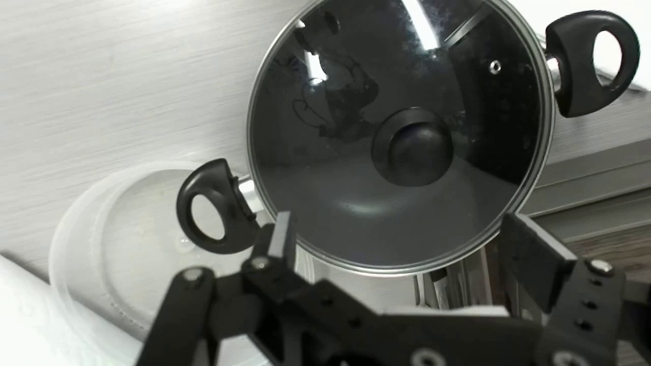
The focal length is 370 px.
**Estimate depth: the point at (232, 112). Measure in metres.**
Depth: 0.384 metres.

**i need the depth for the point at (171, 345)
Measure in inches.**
The camera is 3.3 inches from the point at (171, 345).

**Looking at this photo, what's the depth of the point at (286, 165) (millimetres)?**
Somewhere near 303 millimetres.

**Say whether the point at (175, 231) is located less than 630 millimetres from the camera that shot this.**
Yep.

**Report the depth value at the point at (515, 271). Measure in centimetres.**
Estimated at 14.9 centimetres.

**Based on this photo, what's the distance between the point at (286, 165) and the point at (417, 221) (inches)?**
~5.1 inches

